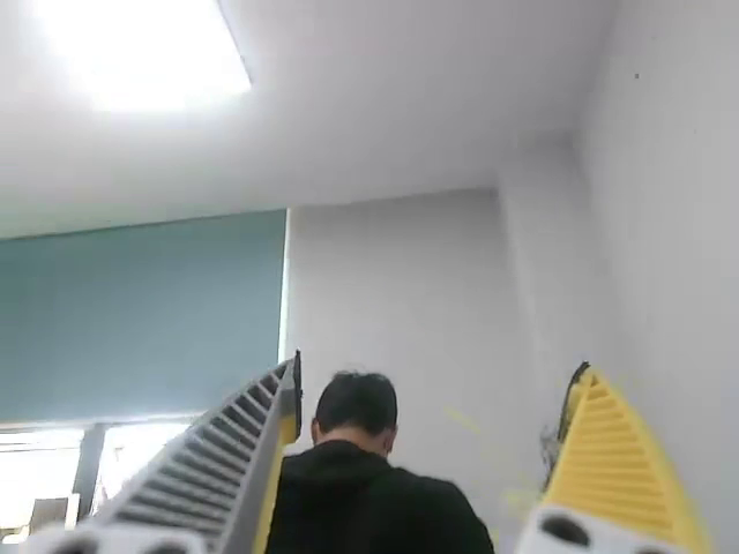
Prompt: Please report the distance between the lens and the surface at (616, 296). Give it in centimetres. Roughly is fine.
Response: 198 centimetres

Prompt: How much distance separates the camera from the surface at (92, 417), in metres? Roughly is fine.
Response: 2.57 metres

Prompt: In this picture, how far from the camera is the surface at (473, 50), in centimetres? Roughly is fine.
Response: 188 centimetres

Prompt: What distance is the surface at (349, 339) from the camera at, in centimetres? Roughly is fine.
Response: 232 centimetres

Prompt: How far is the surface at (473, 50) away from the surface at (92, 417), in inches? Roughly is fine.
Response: 94 inches

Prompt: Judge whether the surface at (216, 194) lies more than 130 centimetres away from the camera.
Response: yes

